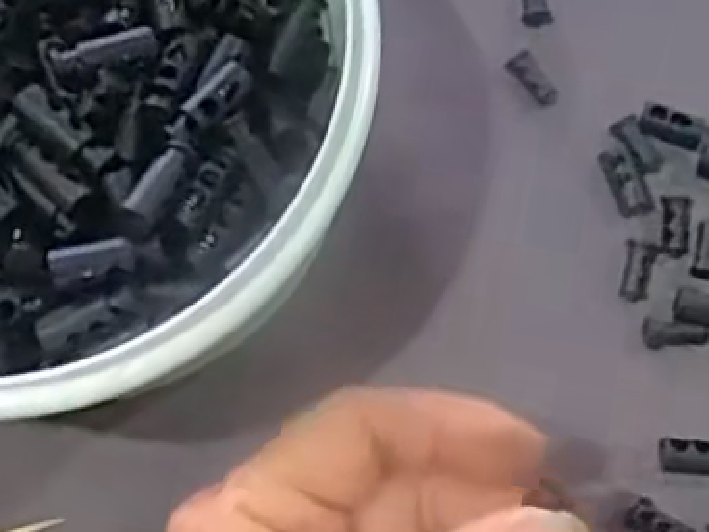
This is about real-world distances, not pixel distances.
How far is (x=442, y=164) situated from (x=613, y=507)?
0.105m

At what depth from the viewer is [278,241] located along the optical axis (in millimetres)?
240

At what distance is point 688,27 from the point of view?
1.058 ft

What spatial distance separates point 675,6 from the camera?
32.4cm

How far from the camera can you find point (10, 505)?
30.1cm

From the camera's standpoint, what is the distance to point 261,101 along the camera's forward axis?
28.4cm

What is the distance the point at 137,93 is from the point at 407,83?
84 mm

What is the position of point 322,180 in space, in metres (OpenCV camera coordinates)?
(-0.007, -0.019, 0.243)

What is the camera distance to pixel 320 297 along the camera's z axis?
30.7 cm

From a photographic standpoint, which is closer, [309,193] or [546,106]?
[309,193]

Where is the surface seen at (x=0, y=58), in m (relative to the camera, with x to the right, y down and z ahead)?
(-0.082, -0.048, 0.263)

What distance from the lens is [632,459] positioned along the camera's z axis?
11.67 inches

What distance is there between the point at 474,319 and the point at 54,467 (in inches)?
4.70

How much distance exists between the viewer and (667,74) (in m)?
0.319

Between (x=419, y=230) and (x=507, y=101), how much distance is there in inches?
1.82

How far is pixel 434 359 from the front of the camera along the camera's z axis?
0.309 metres

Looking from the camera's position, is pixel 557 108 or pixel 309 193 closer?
pixel 309 193

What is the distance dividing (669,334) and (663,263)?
0.81 inches

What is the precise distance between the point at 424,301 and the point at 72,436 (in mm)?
101

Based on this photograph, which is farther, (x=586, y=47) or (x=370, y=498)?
(x=586, y=47)

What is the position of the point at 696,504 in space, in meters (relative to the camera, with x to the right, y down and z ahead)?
(0.090, 0.063, 0.292)
